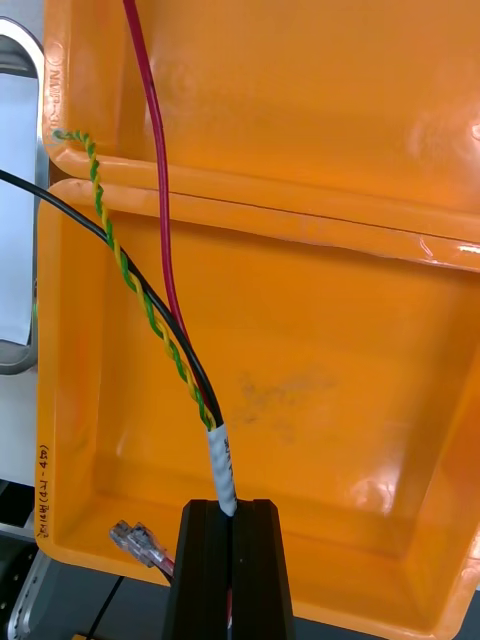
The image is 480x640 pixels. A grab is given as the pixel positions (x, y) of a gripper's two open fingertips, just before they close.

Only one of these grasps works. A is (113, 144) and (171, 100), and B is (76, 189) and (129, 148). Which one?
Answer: B

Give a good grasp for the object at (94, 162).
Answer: [[77, 171], [115, 147]]

